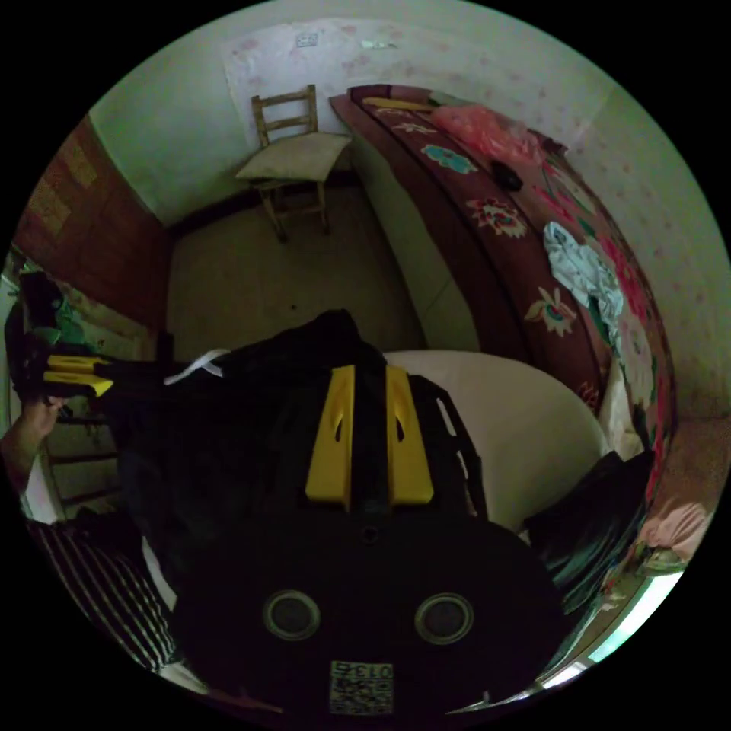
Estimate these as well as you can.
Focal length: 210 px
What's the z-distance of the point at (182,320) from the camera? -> About 88.5 centimetres from the camera.
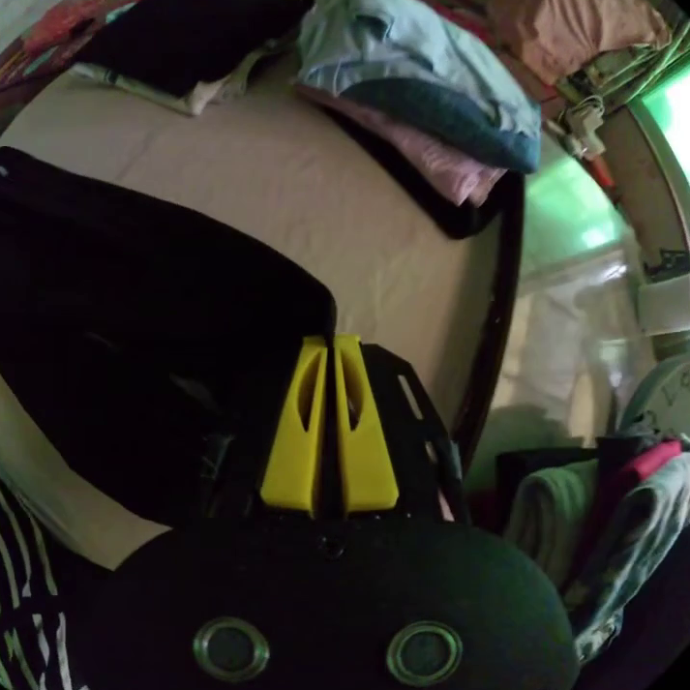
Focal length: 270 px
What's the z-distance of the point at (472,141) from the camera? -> About 26.2 centimetres from the camera.
